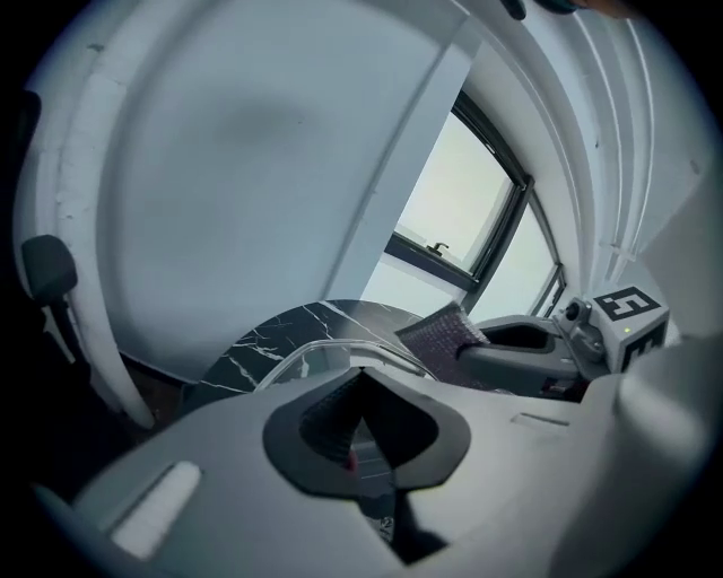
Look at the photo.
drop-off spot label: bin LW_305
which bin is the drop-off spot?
bin LW_305
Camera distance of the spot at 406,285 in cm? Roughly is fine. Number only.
93
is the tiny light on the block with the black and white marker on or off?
it's on, glowing yellowish.
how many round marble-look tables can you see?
there's just one.
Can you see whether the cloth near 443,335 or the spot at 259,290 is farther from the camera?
spot at 259,290
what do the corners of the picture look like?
dark, almost black
